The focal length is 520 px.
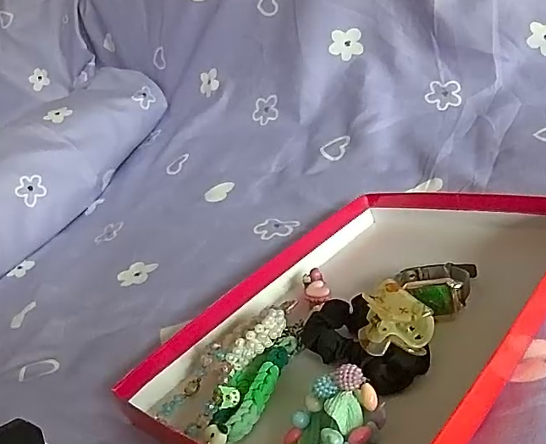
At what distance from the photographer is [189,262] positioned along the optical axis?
1.603 feet

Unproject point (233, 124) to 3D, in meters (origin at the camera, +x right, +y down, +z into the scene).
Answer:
(-0.057, -0.137, 0.718)

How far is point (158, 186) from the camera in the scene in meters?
0.702

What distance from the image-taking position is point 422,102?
1.890 feet

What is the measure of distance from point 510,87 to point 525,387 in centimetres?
41.6

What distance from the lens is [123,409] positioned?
306 millimetres

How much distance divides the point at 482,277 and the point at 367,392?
143 mm

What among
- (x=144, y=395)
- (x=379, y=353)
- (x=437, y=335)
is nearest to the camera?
(x=379, y=353)

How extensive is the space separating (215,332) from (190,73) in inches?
21.45

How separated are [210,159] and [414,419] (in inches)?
20.48

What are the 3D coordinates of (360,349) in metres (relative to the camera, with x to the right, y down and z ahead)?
(0.048, 0.070, 0.277)

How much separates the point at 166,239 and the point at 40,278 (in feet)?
0.574

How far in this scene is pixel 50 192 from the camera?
2.237 ft

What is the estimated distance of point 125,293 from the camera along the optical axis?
474mm

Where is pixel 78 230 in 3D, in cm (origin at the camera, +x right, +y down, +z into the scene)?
(-27.0, 0.1, 69.0)

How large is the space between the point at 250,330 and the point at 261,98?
1.480ft

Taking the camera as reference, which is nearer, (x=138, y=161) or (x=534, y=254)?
(x=534, y=254)

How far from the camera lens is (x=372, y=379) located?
0.256 meters

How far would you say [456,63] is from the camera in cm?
56.1

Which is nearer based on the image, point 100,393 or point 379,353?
point 379,353

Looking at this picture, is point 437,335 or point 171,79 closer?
point 437,335

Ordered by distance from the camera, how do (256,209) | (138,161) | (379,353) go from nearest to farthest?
(379,353), (256,209), (138,161)

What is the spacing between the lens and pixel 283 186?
574 millimetres
